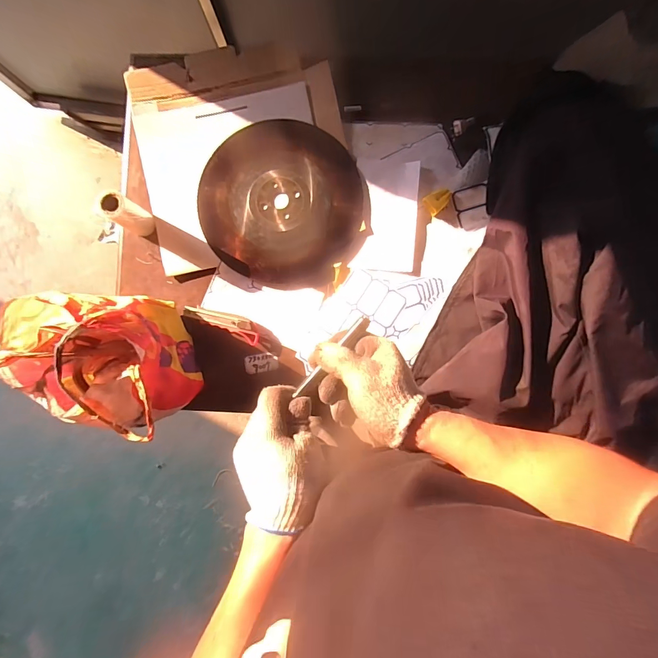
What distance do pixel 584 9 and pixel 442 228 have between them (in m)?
0.626

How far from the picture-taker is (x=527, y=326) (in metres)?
0.575

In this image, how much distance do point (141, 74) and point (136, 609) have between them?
180.2 centimetres

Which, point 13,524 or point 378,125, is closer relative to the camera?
point 378,125

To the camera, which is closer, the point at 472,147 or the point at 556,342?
the point at 556,342

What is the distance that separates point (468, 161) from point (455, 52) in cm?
51.8

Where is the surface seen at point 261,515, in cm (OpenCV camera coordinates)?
(-6.8, 18.6, 36.1)

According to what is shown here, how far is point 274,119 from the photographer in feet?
2.299

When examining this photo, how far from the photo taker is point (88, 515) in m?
1.430

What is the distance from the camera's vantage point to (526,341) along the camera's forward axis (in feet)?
1.897

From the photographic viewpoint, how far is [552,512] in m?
0.320

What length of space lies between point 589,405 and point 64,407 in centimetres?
79.8

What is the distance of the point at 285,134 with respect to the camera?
27.40 inches

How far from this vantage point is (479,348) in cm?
59.1

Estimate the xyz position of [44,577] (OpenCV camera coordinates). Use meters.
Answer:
(-1.105, 0.962, 1.400)

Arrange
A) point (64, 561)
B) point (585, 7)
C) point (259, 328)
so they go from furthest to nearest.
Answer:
point (64, 561) > point (585, 7) > point (259, 328)

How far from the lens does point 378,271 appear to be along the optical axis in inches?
26.73

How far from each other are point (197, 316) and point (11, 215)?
1428 millimetres

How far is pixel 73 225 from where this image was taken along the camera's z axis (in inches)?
57.44

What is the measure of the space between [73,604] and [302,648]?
1786mm

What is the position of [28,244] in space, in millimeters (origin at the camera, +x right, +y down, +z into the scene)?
(-1254, -352, 1507)

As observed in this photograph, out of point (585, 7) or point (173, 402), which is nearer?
point (173, 402)

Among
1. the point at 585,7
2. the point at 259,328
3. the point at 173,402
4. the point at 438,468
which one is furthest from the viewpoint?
the point at 585,7
